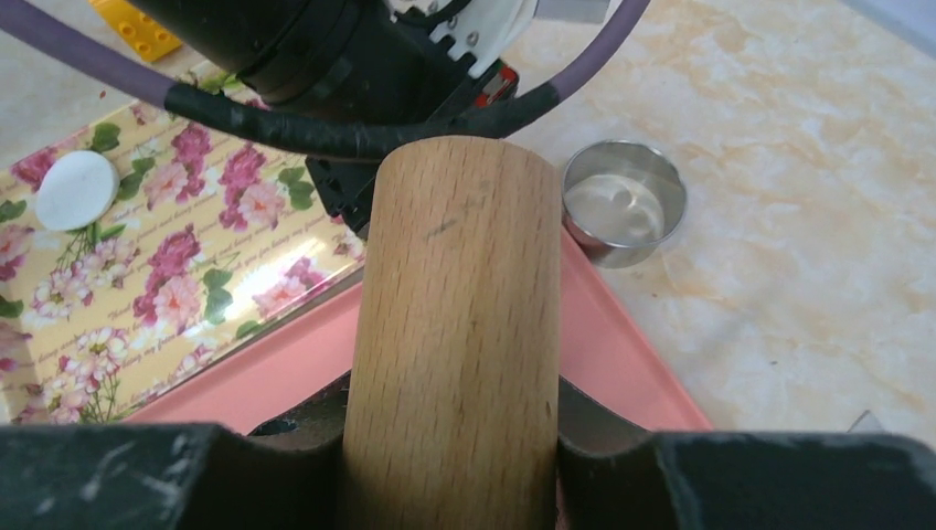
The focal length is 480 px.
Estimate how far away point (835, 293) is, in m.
0.274
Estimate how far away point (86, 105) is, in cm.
37.2
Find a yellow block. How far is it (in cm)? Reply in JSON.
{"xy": [147, 38], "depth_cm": 35.4}
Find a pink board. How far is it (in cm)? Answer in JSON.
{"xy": [294, 361], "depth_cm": 28.2}
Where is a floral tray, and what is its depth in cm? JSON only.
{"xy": [138, 295], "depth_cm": 30.5}
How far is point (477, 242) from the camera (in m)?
0.072
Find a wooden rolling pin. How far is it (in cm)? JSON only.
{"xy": [449, 427], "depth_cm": 6.5}
